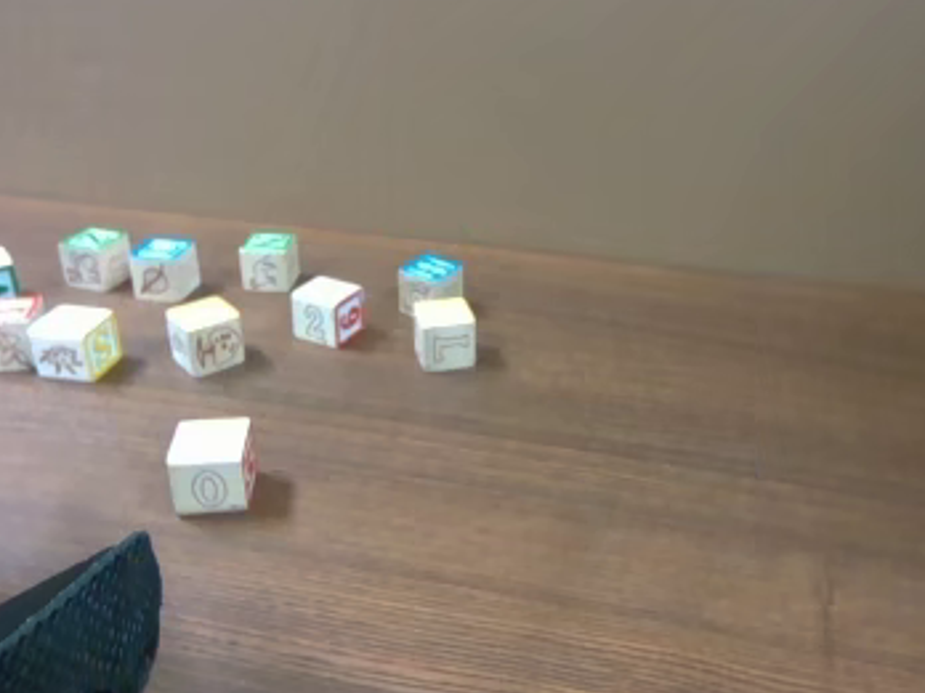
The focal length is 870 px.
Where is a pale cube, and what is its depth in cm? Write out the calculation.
Position in the image: (208, 458)
Endpoints: (210, 422), (215, 512)
Apparent span = sqrt((215 - 210)^2 + (512 - 422)^2) = 90 px
True span ≈ 3.8 cm
Distance = focal length * true span / apparent span = 870 * 3.8 / 90 = 36.7 cm
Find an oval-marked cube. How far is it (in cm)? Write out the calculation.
Position in the image: (73, 343)
Endpoints: (75, 306), (75, 381)
Apparent span = 381 - 306 = 75 px
True span ≈ 4.0 cm
Distance = focal length * true span / apparent span = 870 * 4.0 / 75 = 46.4 cm
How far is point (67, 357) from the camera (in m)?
0.450
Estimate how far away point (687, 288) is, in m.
0.603
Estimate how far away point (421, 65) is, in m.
0.605
